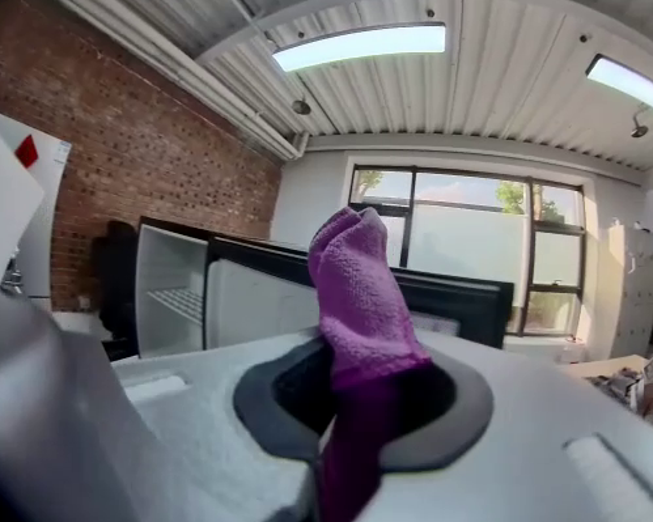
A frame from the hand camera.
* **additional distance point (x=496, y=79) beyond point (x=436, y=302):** 70 centimeters
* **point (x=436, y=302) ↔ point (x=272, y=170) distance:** 315 centimeters
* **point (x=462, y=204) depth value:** 213 centimeters
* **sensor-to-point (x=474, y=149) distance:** 170 centimeters
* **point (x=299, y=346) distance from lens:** 9 centimeters
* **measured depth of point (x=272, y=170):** 281 centimeters
